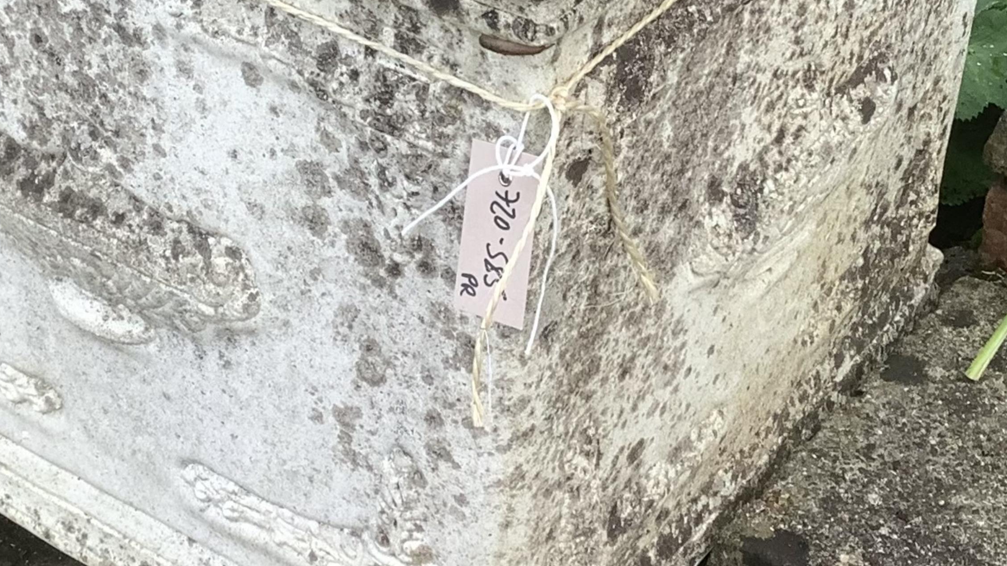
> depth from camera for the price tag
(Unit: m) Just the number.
1.34
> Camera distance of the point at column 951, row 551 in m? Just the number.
1.60
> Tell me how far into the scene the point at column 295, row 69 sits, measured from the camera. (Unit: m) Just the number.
1.37
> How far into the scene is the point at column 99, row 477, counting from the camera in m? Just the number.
1.61
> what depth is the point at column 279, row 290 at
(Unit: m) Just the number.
1.44
